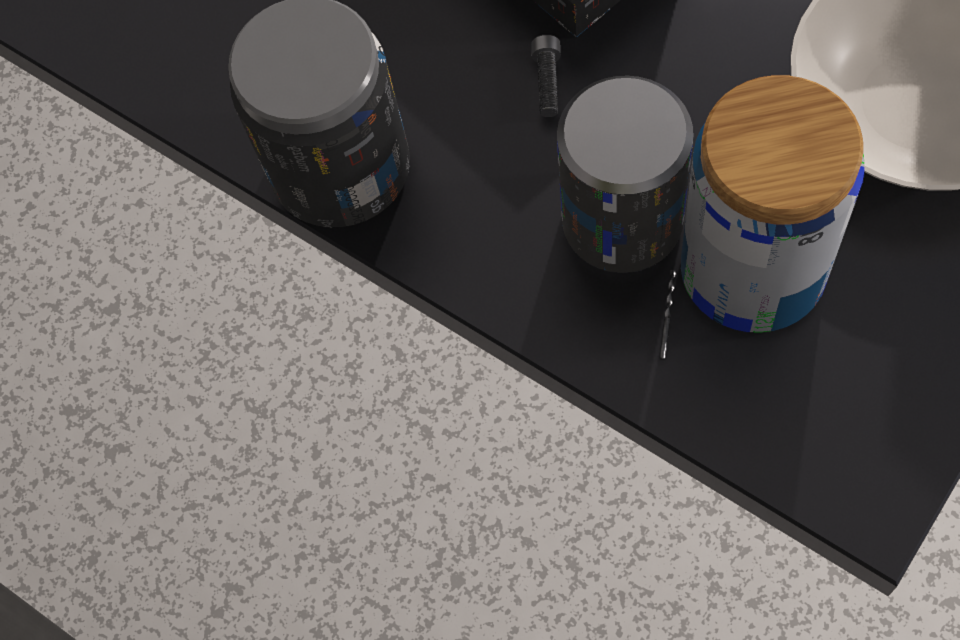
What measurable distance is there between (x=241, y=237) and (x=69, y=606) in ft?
1.56

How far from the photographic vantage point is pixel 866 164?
84.4 centimetres

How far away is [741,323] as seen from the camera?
817mm

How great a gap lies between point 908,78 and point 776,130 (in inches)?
8.64

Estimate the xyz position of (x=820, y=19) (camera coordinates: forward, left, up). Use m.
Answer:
(0.873, -0.210, 0.186)

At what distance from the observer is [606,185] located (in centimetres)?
75.6

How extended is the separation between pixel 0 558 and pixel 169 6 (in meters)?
0.86

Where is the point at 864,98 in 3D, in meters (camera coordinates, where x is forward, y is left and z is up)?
(0.881, -0.240, 0.138)

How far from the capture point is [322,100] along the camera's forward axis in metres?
0.77

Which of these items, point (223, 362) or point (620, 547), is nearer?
point (620, 547)

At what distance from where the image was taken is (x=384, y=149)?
827 millimetres

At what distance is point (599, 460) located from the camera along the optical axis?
1580mm

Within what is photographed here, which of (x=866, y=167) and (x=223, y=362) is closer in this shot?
(x=866, y=167)

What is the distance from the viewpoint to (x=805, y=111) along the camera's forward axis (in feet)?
2.33

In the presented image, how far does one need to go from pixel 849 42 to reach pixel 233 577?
959mm

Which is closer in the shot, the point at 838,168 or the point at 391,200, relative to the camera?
the point at 838,168

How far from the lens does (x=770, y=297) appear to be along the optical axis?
2.553 feet
